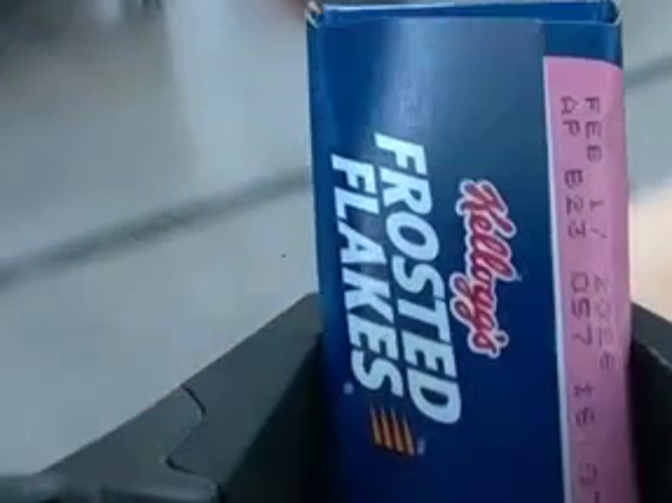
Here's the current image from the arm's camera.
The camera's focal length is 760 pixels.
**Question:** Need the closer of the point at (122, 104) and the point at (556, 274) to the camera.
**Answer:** Pretty sure it's the point at (556, 274).

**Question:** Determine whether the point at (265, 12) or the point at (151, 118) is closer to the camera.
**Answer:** Pretty sure it's the point at (151, 118).

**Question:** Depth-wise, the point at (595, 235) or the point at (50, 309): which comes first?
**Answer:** It's the point at (595, 235).

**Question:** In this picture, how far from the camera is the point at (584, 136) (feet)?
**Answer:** Its depth is about 0.3 ft.

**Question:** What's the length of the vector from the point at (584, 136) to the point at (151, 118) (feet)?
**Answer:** ~7.6 ft

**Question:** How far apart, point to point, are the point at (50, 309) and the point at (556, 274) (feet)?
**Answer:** Somewhere around 5.8 ft.

